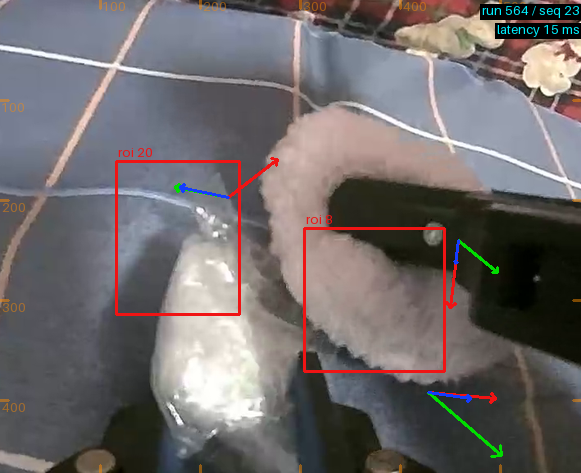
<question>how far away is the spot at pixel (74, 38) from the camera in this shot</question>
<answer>About 229 millimeters.</answer>
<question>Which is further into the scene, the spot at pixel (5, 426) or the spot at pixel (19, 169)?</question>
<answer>The spot at pixel (19, 169).</answer>
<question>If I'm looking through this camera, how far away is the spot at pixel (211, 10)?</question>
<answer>About 276 millimeters.</answer>
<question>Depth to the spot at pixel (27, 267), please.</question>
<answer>About 137 millimeters.</answer>
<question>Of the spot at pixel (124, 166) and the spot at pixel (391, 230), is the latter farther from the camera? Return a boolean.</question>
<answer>False</answer>
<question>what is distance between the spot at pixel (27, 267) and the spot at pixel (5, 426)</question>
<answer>About 51 millimeters.</answer>
